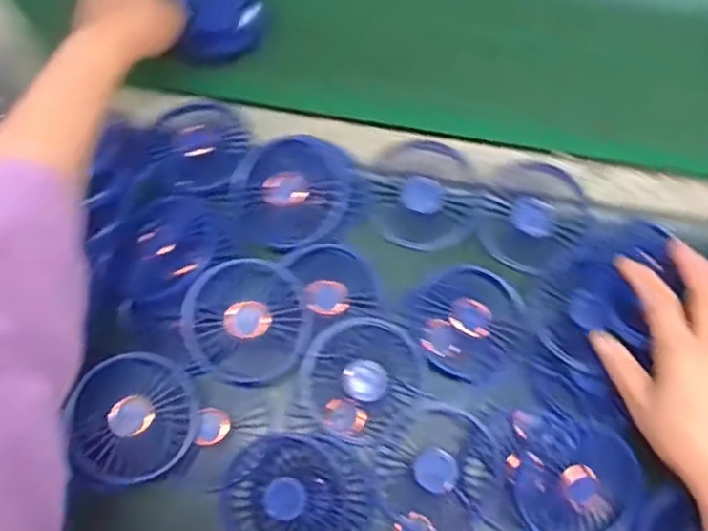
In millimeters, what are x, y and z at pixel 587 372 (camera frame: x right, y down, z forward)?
(169, 78, 492)

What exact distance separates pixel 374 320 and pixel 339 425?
0.080 metres

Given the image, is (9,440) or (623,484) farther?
(623,484)

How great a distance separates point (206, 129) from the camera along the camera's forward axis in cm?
54.7

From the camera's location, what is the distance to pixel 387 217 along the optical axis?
539mm

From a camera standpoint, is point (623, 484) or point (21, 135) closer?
point (21, 135)

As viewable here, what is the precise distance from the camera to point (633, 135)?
2.325 ft

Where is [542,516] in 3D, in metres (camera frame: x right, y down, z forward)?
(0.131, 0.174, 0.470)

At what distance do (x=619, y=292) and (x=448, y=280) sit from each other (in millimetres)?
125

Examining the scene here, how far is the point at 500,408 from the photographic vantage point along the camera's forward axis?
493 millimetres

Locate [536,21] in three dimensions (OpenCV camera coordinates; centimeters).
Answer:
(18.7, -24.9, 69.3)

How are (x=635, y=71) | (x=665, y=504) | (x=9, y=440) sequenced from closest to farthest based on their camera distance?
(x=9, y=440), (x=665, y=504), (x=635, y=71)

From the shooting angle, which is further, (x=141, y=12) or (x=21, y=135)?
(x=141, y=12)

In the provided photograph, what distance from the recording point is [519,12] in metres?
0.690

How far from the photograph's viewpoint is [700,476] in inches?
16.89

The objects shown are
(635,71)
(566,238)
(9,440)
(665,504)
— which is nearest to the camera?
(9,440)

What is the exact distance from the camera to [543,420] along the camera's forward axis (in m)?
0.487

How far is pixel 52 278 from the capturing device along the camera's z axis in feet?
1.145

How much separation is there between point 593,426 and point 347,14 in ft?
1.437

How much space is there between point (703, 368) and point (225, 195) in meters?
0.360

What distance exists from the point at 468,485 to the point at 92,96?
0.371 meters

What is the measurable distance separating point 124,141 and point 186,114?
5.8 cm

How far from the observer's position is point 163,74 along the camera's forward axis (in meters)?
0.569
